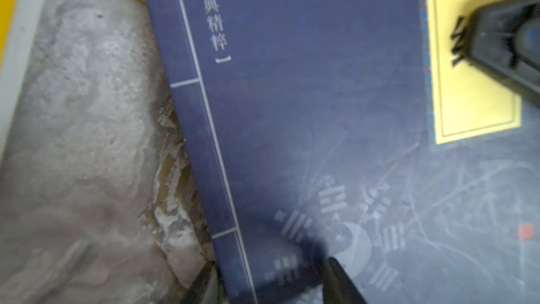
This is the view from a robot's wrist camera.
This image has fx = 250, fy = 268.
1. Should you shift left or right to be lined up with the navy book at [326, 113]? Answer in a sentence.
Horizontally, the navy book at [326, 113] is offset from the gripper to the right.
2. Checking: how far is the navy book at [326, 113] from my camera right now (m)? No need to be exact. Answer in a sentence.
Judging by eye, the navy book at [326, 113] is 0.08 metres from the camera.
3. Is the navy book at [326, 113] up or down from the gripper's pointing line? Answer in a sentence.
To aim directly at the navy book at [326, 113], the end effector must shift, in its own frame, up.
